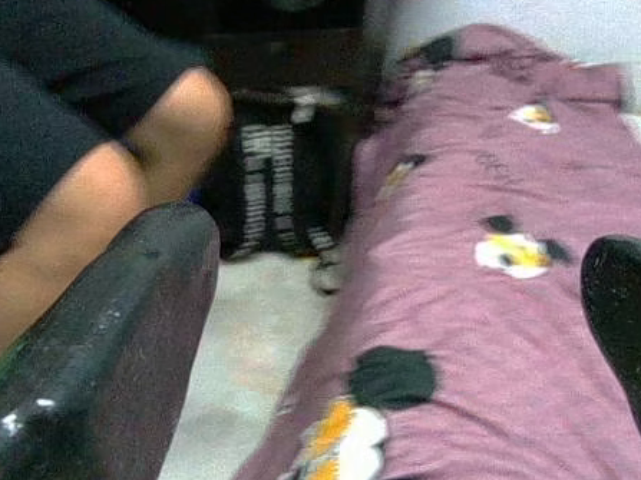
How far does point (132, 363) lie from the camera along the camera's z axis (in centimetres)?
6.8

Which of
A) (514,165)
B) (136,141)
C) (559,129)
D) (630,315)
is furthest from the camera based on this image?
(559,129)

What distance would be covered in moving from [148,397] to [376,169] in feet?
3.614

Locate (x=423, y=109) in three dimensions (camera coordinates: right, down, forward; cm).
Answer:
(20.2, -25.7, 111.6)

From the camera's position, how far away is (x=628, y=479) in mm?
478

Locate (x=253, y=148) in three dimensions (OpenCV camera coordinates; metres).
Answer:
(-0.137, -0.188, 1.189)

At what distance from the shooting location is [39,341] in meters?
0.064

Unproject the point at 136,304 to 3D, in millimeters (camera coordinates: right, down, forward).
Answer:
(-21, 7, 70)

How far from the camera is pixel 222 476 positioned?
2.964 feet

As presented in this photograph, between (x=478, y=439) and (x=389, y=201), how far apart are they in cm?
45.1

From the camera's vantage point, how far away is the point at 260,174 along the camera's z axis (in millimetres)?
1212

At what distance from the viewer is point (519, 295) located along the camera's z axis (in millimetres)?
664

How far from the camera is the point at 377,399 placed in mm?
534

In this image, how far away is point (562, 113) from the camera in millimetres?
1118

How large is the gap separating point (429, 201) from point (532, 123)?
0.359 m

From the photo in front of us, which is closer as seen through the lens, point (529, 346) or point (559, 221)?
point (529, 346)

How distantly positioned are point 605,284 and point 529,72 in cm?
126.5

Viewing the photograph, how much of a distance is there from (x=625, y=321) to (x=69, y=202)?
563mm

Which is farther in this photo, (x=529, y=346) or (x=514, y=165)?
(x=514, y=165)

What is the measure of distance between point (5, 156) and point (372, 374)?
400mm

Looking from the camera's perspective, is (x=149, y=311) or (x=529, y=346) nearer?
(x=149, y=311)

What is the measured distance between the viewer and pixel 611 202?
34.19 inches

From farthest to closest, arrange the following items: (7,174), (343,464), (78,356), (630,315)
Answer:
(7,174) > (343,464) > (630,315) > (78,356)
